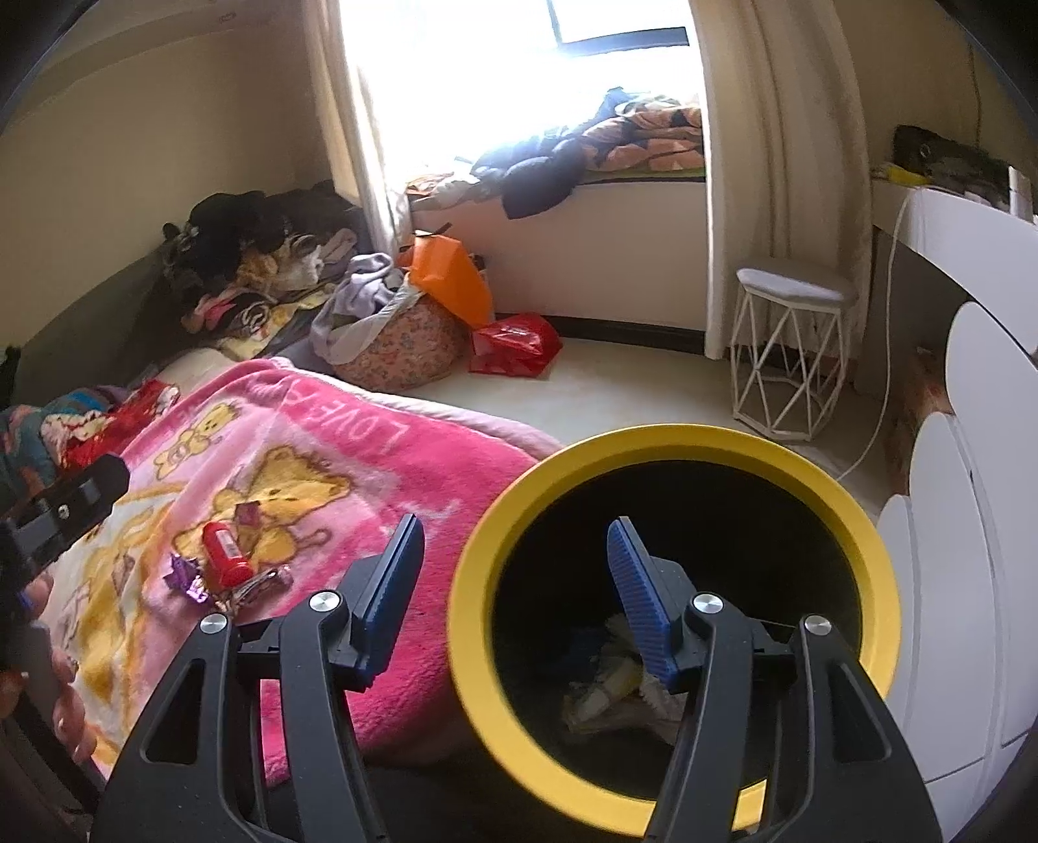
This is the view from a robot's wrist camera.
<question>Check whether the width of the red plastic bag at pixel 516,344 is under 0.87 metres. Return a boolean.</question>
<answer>True</answer>
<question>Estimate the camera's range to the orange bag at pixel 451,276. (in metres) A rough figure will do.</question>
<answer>The camera is 1.4 metres from the orange bag at pixel 451,276.</answer>
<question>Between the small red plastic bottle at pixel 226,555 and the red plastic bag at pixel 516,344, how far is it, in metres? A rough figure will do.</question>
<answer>Straight line: 1.3 metres.</answer>
